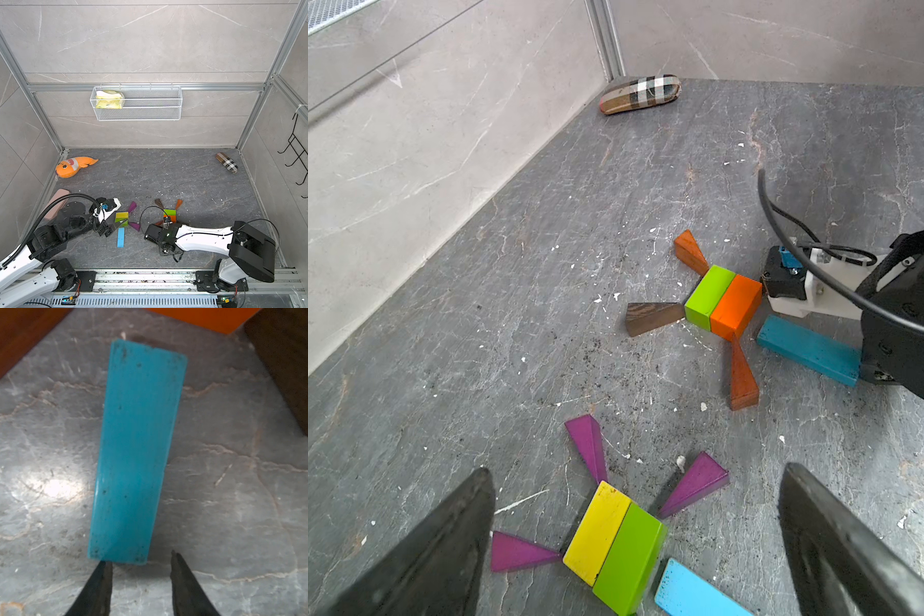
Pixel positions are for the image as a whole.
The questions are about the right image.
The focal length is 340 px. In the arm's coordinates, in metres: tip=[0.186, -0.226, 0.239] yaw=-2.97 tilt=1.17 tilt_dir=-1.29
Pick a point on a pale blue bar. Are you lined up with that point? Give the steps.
Pale blue bar: at (694, 594)
Going straight down, the gripper lands at: (711, 557)
Gap right in the image ≈ -0.014 m
Gap up in the image ≈ -0.021 m
Image right, in the arm's axes = (cos(yaw), sin(yaw)) = (cos(-2.97), sin(-2.97)) = (-0.985, -0.171)
Image up, in the arm's axes = (-sin(yaw), cos(yaw)) = (0.171, -0.985)
Move = gap right × image right + gap up × image up = -0.014 × (-0.985, -0.171) + (-0.021) × (0.171, -0.985) = (0.010, 0.023) m
Target = tip + move = (0.186, -0.226) + (0.010, 0.023) = (0.196, -0.203) m
Distance to move = √(0.010² + 0.023²) = 0.025 m
Lined up (within 0.02 m)? 0.025 ≥ 0.02, so no
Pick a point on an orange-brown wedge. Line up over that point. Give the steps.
Orange-brown wedge: at (741, 379)
Going straight down, the gripper lands at: (711, 557)
Gap right in the image ≈ 0.045 m
Gap up in the image ≈ 0.119 m
Image right, in the arm's axes = (cos(yaw), sin(yaw)) = (cos(-2.97), sin(-2.97)) = (-0.985, -0.171)
Image up, in the arm's axes = (-sin(yaw), cos(yaw)) = (0.171, -0.985)
Move = gap right × image right + gap up × image up = 0.045 × (-0.985, -0.171) + 0.119 × (0.171, -0.985) = (-0.024, -0.125) m
Target = tip + move = (0.186, -0.226) + (-0.024, -0.125) = (0.162, -0.351) m
Distance to move = √((-0.024)² + (-0.125)²) = 0.127 m
Lined up to begin with (within 0.02 m)? 0.127 ≥ 0.02, so no
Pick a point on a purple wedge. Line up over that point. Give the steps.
Purple wedge: at (694, 483)
Going straight down, the gripper lands at: (711, 557)
Gap right in the image ≈ -0.005 m
Gap up in the image ≈ 0.042 m
Image right, in the arm's axes = (cos(yaw), sin(yaw)) = (cos(-2.97), sin(-2.97)) = (-0.985, -0.171)
Image up, in the arm's axes = (-sin(yaw), cos(yaw)) = (0.171, -0.985)
Move = gap right × image right + gap up × image up = -0.005 × (-0.985, -0.171) + 0.042 × (0.171, -0.985) = (0.012, -0.041) m
Target = tip + move = (0.186, -0.226) + (0.012, -0.041) = (0.198, -0.267) m
Distance to move = √(0.012² + (-0.041)²) = 0.043 m
Lined up to begin with (within 0.02 m)? 0.043 ≥ 0.02, so no
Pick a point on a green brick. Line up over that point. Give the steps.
Green brick: at (628, 559)
Going straight down, the gripper lands at: (711, 557)
Gap right in the image ≈ -0.057 m
Gap up in the image ≈ -0.002 m
Image right, in the arm's axes = (cos(yaw), sin(yaw)) = (cos(-2.97), sin(-2.97)) = (-0.985, -0.171)
Image up, in the arm's axes = (-sin(yaw), cos(yaw)) = (0.171, -0.985)
Move = gap right × image right + gap up × image up = -0.057 × (-0.985, -0.171) + (-0.002) × (0.171, -0.985) = (0.056, 0.012) m
Target = tip + move = (0.186, -0.226) + (0.056, 0.012) = (0.242, -0.214) m
Distance to move = √(0.056² + 0.012²) = 0.057 m
Lined up to begin with (within 0.02 m)? 0.057 ≥ 0.02, so no
